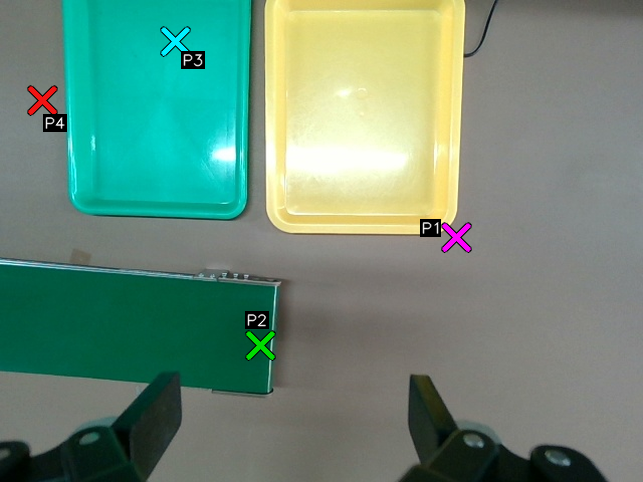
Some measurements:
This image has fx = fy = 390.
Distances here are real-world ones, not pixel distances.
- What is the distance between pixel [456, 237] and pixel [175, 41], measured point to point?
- 19.4 inches
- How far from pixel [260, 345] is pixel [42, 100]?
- 18.6 inches
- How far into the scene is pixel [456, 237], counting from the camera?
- 22.5 inches
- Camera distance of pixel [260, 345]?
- 20.5 inches
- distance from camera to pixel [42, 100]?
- 22.0 inches
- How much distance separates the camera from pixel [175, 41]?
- 21.5 inches
